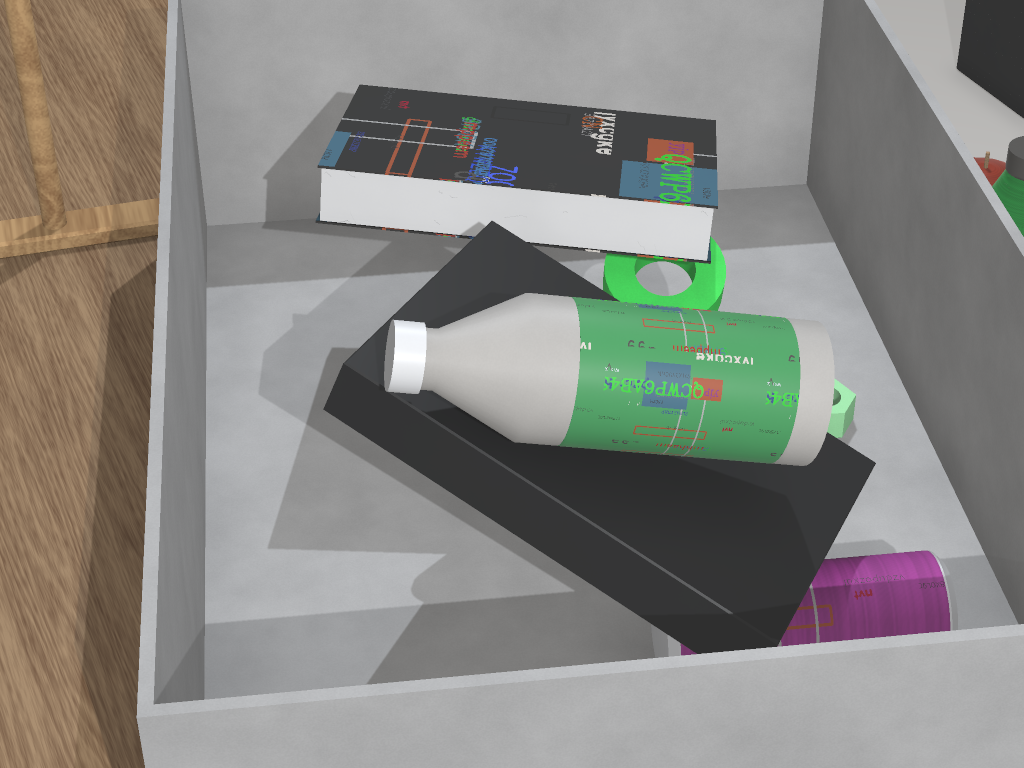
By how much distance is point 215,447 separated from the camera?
1.056 m

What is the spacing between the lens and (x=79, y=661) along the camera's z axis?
92.9 cm

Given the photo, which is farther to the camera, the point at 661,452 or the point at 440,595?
the point at 440,595

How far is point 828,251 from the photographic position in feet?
3.972

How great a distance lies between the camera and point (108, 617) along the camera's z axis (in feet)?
3.127

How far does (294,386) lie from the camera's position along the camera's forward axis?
1101mm

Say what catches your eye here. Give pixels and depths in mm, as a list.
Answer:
- bottle [628, 377]: 798 mm

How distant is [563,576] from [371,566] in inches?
3.79

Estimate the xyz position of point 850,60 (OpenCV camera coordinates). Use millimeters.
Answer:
(200, -191, 1152)

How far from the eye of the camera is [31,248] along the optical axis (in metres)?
1.215

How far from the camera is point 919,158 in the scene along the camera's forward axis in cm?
103.7

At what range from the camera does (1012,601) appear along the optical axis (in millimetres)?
946

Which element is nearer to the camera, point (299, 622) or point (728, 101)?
point (299, 622)

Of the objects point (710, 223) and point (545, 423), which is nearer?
point (545, 423)

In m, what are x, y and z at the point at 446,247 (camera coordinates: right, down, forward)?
(-0.041, -0.085, 1.218)

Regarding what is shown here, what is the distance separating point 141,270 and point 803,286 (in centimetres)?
40.5

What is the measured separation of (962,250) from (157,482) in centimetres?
43.5

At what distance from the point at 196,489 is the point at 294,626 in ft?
0.275
